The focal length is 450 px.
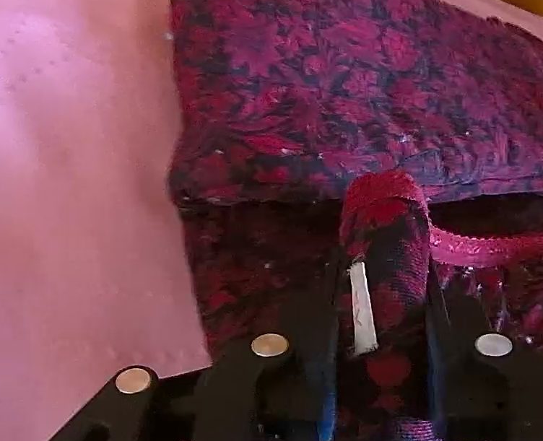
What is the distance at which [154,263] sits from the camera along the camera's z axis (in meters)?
0.170

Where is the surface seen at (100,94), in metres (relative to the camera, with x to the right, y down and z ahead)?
(-0.088, -0.058, 0.207)

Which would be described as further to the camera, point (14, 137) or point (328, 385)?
point (14, 137)

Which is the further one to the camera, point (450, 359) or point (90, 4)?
point (90, 4)

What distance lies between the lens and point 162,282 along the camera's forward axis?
16.7cm

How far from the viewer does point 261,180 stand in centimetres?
16.2

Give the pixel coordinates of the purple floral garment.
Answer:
(381, 73)

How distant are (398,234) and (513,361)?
1.87 inches

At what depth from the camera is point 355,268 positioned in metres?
0.108

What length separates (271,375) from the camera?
8.0cm

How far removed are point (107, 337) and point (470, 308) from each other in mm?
119

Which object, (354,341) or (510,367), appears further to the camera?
(354,341)

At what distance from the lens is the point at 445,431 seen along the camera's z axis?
0.069 m

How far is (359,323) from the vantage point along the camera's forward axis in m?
0.099

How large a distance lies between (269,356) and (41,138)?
0.157m

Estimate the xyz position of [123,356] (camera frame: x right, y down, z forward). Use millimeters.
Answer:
(-53, 48, 147)

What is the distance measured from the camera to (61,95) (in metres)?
0.200
